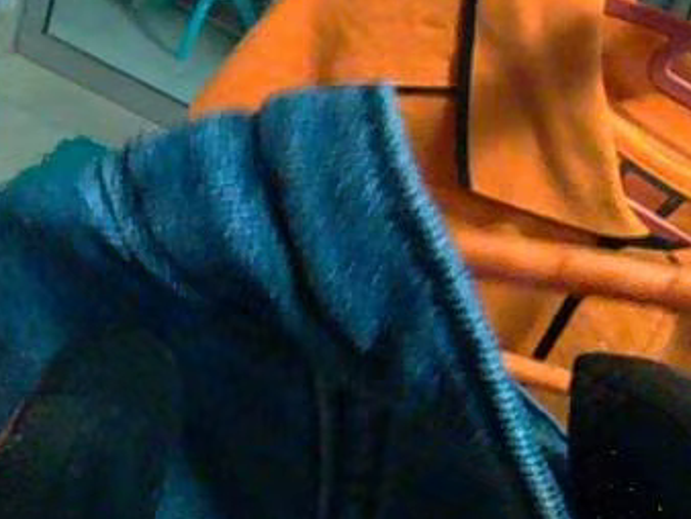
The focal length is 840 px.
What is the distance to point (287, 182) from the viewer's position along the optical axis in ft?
0.29

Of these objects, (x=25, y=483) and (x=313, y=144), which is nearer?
(x=25, y=483)

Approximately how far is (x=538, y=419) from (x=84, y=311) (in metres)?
0.06

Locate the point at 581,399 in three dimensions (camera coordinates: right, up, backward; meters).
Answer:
(0.026, -0.016, -0.092)

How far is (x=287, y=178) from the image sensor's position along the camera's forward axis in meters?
0.09

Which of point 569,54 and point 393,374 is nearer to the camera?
point 393,374

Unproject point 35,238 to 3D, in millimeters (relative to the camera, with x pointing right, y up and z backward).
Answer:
(-40, 3, -104)

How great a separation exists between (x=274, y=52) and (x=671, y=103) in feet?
0.53

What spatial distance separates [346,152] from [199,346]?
3.6cm

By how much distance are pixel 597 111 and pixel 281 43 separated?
0.433ft

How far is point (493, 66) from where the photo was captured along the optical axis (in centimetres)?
31.9

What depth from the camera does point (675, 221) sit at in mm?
325

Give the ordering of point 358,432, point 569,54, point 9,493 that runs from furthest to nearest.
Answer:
point 569,54, point 358,432, point 9,493

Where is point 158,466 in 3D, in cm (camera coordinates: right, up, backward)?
(-2.0, -2.2, -8.7)

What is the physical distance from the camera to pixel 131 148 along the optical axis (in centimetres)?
10.8

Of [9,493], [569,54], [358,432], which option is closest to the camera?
[9,493]

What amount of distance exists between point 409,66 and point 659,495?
275 mm

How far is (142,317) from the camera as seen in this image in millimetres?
105

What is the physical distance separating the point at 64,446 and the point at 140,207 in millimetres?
40

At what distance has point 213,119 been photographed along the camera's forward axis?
0.10 meters

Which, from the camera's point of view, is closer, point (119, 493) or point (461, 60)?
point (119, 493)

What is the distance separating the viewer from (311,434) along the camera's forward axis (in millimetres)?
112

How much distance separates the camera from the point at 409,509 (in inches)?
4.59
